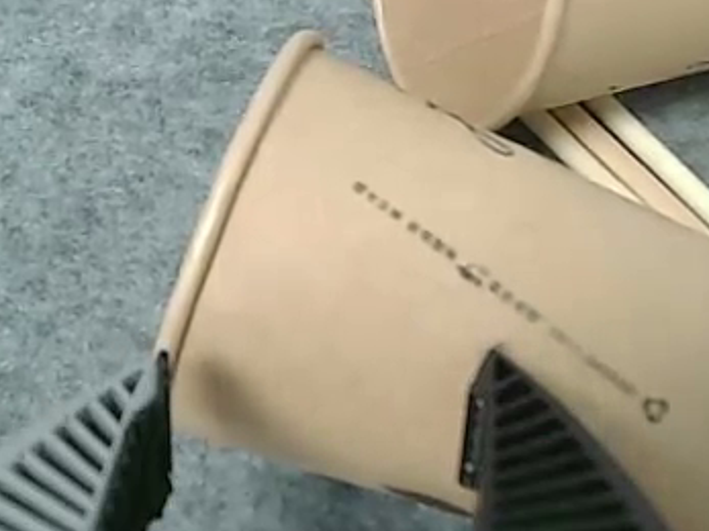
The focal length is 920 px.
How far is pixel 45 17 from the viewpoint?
0.221m

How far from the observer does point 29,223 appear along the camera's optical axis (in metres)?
0.194

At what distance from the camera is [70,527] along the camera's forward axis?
0.090 m

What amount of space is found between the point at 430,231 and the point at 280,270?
2.1 cm

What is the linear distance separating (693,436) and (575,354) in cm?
1.9

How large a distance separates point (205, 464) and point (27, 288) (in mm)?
53

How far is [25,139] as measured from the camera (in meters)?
0.204

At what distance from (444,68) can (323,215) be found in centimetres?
9.1

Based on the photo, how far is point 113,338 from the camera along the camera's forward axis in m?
0.183

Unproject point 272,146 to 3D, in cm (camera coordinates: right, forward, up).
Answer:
(-1.1, 12.6, 1.6)

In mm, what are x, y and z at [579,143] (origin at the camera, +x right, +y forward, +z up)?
(48, 204, 26)

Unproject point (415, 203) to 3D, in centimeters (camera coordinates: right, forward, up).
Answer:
(0.8, 12.8, 0.9)

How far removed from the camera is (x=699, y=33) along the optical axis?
0.600 feet

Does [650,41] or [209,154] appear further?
[209,154]

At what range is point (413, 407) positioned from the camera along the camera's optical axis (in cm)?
12.8

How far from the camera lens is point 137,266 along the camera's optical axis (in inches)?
7.50

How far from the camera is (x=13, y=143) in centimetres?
20.3

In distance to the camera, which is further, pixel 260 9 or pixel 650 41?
pixel 260 9

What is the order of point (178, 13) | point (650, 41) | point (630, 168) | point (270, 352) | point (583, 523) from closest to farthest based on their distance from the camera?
point (583, 523), point (270, 352), point (650, 41), point (630, 168), point (178, 13)

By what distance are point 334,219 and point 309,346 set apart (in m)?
0.018

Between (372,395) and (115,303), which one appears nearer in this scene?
(372,395)

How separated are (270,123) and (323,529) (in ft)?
0.261

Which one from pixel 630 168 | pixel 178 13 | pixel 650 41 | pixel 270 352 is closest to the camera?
pixel 270 352
